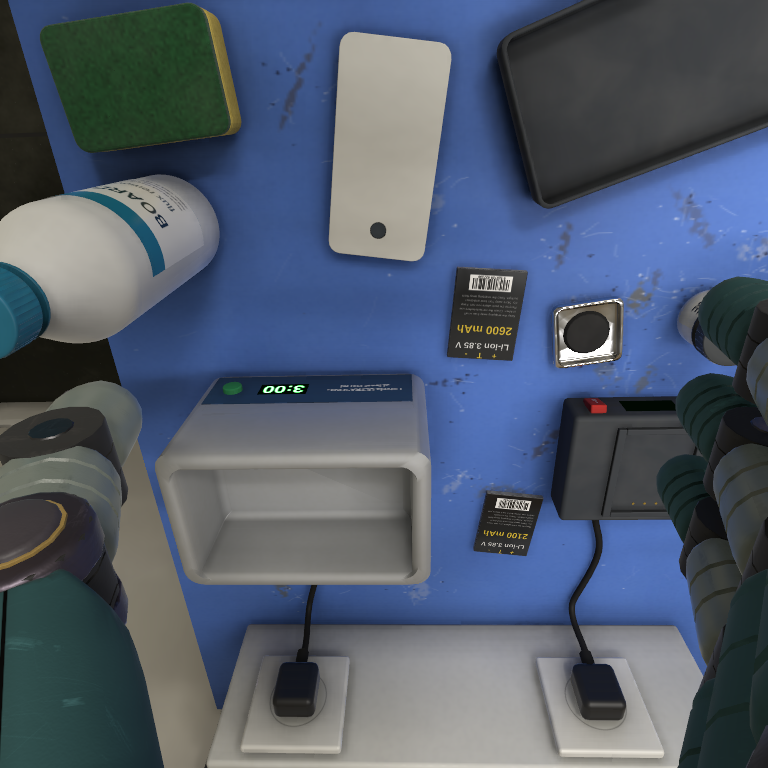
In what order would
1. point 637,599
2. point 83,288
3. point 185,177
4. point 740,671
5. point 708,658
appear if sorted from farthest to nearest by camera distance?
point 637,599 > point 185,177 > point 83,288 > point 708,658 > point 740,671

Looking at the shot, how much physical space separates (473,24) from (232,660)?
623 mm

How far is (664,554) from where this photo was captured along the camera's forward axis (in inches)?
19.13

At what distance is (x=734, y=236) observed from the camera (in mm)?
355

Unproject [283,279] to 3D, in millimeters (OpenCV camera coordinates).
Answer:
(-73, -76, 378)

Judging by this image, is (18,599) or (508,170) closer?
(18,599)

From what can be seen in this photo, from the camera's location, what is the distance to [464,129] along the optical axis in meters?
0.330

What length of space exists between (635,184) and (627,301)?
81 mm

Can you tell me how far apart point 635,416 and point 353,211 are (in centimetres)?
25.1

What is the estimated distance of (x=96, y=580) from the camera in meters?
0.126

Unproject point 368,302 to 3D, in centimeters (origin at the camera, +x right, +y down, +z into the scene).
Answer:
(-1.1, -6.0, 38.4)

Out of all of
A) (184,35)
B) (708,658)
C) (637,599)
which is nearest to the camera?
(708,658)

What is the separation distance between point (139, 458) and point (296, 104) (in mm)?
963

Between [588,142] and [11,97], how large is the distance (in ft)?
3.815

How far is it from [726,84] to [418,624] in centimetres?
51.3

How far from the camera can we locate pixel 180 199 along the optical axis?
315mm

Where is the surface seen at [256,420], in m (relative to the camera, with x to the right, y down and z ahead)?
(-0.085, 0.024, 0.347)

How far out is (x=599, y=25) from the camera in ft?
0.987

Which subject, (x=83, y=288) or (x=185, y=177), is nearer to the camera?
(x=83, y=288)

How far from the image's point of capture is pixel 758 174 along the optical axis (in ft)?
1.105

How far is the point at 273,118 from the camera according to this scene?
331 mm

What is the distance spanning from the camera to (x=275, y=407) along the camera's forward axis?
14.26 inches

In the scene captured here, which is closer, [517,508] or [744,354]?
[744,354]
